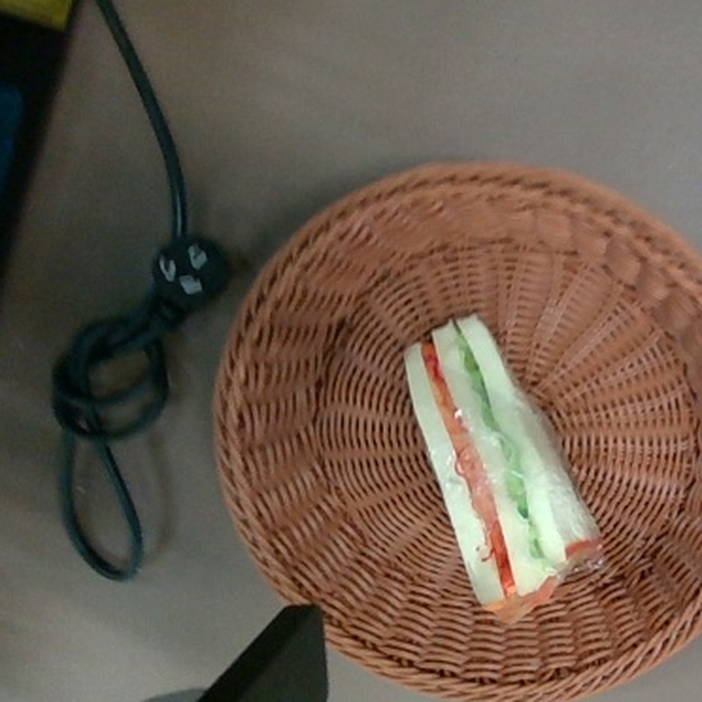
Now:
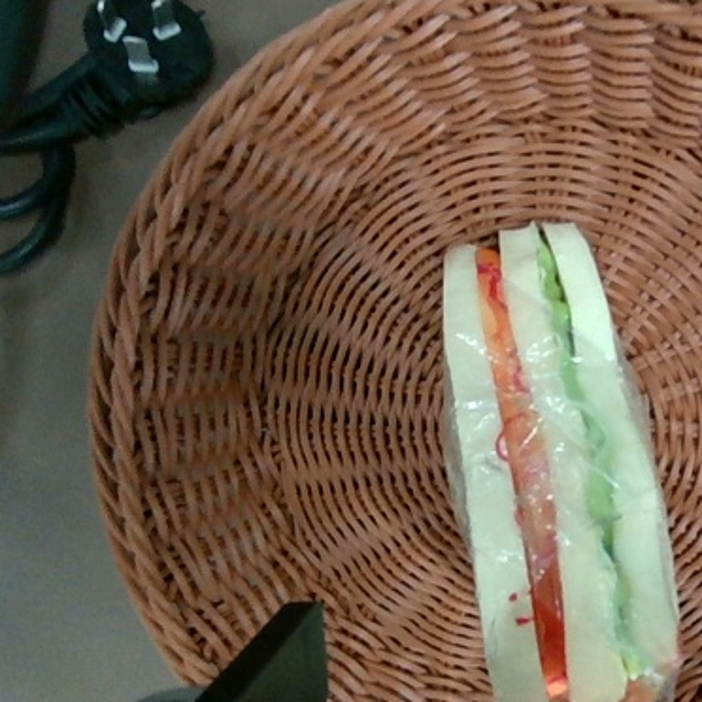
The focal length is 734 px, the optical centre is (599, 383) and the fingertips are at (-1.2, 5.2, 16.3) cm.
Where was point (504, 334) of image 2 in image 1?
[447, 400]
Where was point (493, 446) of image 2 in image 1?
[453, 469]
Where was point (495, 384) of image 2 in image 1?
[448, 432]
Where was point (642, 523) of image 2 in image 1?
[539, 493]
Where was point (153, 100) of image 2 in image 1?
[202, 301]
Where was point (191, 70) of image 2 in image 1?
[219, 278]
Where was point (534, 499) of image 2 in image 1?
[480, 494]
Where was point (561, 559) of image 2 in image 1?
[500, 523]
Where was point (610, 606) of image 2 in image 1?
[528, 541]
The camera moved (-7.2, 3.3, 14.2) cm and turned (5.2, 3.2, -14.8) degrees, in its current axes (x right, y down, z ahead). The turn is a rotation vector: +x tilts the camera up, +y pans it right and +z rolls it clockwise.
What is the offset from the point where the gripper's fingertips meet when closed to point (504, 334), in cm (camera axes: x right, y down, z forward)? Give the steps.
Same point in image 1: (447, 400)
Lens distortion: small
Corrected for the turn = (447, 400) rotated by (-5.2, -3.2, 14.8) degrees = (396, 421)
Parallax in x = 396 - 504 = -108 px
Pixels from centre = 396 - 599 = -203 px
Depth = (focal length × move right - pixels from centre × move ahead) / parallax = (734 × (-7.2) - (-203) × 14.2) / (-108) = (-5284.8 - (-2882.6)) / (-108) = -2402.2 / (-108) = 22.2 cm
Right of the camera = (x - centre x) × depth / focal length = (504 - 599) × 22.2 / 734 = -2.9 cm
Down from the camera = (y - centre y) × depth / focal length = (334 - 383) × 22.2 / 734 = -1.5 cm
From the fingertips = (right, down, depth) - fingertips = (-2.9, -1.5, 22.2) - (-1.2, 5.2, 16.3) = (-1.7, -6.7, 5.9) cm
Would the fingertips close on that exact spot? no
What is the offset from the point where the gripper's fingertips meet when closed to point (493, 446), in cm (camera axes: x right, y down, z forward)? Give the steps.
Same point in image 1: (453, 469)
Lens distortion: small
Corrected for the turn = (453, 469) rotated by (-5.2, -3.2, 14.8) degrees = (382, 491)
Parallax in x = 382 - 493 = -111 px
Pixels from centre = 382 - 599 = -217 px
Depth = (focal length × move right - pixels from centre × move ahead) / parallax = (734 × (-7.2) - (-217) × 14.2) / (-111) = (-5284.8 - (-3081.4)) / (-111) = -2203.4 / (-111) = 19.9 cm
Right of the camera = (x - centre x) × depth / focal length = (493 - 599) × 19.9 / 734 = -2.9 cm
Down from the camera = (y - centre y) × depth / focal length = (446 - 383) × 19.9 / 734 = 1.7 cm
From the fingertips = (right, down, depth) - fingertips = (-2.9, 1.7, 19.9) - (-1.2, 5.2, 16.3) = (-1.7, -3.5, 3.6) cm
Would the fingertips close on that exact spot? no
